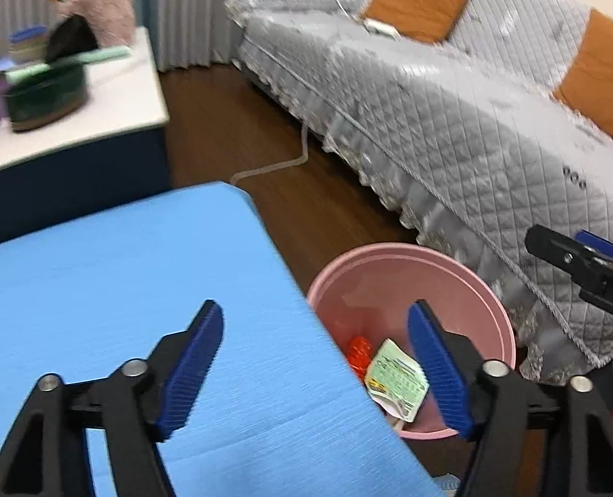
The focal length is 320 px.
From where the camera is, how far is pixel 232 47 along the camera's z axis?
1841mm

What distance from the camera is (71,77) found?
296 millimetres

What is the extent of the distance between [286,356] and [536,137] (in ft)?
1.720

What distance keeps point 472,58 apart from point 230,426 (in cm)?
131.5

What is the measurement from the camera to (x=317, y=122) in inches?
39.39

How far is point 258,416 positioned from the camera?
21.5 centimetres

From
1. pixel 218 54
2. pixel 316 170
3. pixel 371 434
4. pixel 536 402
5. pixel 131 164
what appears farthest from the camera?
pixel 218 54

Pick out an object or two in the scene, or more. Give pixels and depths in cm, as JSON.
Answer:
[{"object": "bin", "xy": [484, 315], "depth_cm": 36.4}, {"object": "packet", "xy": [395, 377], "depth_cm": 43.3}]

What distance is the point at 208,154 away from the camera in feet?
3.440

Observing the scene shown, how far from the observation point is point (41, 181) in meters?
0.275

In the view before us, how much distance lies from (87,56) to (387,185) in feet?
2.620

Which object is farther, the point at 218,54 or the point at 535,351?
the point at 218,54

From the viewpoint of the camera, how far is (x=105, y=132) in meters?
0.291

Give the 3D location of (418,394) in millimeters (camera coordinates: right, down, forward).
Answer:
(162, 218, 420)

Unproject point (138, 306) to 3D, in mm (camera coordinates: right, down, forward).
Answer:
(-154, 56, 265)

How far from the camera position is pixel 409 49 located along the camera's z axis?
2.769 feet

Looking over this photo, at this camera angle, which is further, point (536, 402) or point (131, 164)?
point (131, 164)

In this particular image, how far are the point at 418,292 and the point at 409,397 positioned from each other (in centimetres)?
15.6
